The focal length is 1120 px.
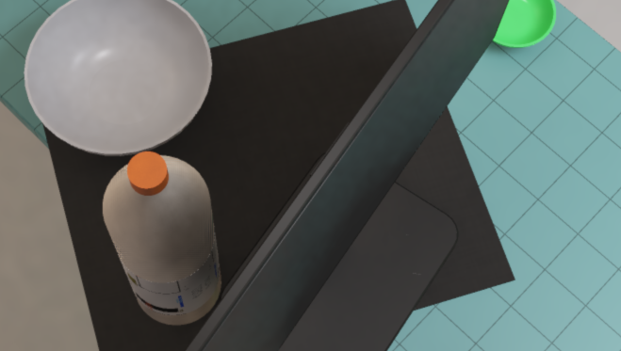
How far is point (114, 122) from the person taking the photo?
1186 mm

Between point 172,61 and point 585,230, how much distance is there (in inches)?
18.63

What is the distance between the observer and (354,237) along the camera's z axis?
1059 millimetres

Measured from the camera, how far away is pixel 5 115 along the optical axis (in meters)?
1.88

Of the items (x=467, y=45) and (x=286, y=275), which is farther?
(x=467, y=45)

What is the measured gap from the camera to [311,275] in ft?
3.08

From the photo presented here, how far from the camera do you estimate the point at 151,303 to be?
3.444ft

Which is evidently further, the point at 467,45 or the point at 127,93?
the point at 127,93

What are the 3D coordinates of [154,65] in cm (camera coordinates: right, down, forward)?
(-17.0, -12.0, 121.2)

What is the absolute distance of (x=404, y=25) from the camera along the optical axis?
1.25 m

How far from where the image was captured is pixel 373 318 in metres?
1.11

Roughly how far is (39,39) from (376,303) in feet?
1.45

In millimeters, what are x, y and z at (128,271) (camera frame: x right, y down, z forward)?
(-160, 84, 982)

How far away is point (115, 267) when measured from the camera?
1.13 metres

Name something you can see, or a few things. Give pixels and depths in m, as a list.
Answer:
- monitor (343, 207): 0.879 m
- bowl (118, 71): 1.209 m
- bottle (165, 236): 0.885 m

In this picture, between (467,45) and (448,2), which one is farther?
(467,45)

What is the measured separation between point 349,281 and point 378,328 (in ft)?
0.18

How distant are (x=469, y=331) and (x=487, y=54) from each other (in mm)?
316
